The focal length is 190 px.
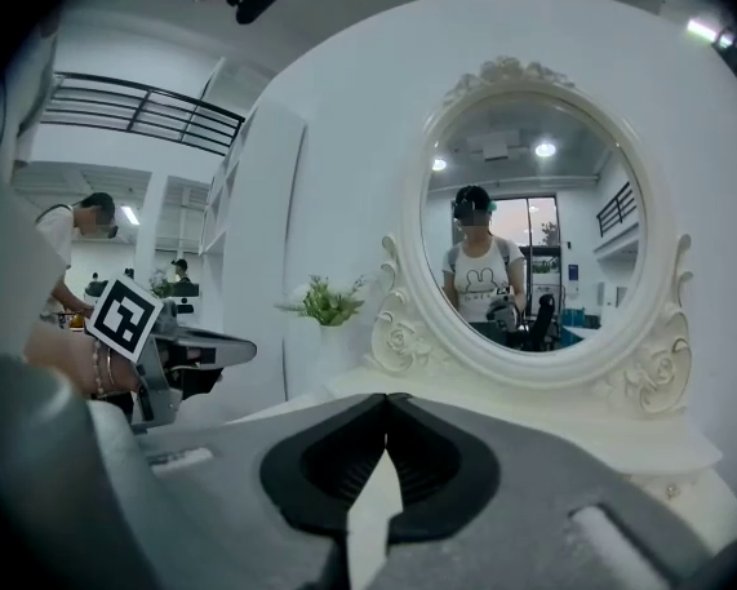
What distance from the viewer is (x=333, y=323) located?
0.456m

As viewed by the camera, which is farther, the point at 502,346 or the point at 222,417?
the point at 222,417

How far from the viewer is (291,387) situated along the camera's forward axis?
798 millimetres

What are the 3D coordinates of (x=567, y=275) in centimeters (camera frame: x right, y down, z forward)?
(35.8, -3.6, 25.0)

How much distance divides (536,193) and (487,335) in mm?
304

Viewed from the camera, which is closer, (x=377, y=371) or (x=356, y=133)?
(x=377, y=371)

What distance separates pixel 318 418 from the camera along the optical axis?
76mm

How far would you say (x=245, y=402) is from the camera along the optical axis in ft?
2.236

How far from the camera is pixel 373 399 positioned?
3.80 inches

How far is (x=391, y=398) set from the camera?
0.316ft

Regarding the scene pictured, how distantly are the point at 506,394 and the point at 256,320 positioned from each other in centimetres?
82.5

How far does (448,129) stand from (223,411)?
115.9cm

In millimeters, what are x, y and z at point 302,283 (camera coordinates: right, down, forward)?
(-246, -43, 715)

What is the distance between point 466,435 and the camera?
0.057 meters

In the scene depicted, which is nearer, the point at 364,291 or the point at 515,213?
the point at 515,213

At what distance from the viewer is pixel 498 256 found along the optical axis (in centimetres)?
33.0

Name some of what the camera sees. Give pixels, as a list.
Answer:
- mirror (535, 222)

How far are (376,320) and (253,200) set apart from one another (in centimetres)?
68.3
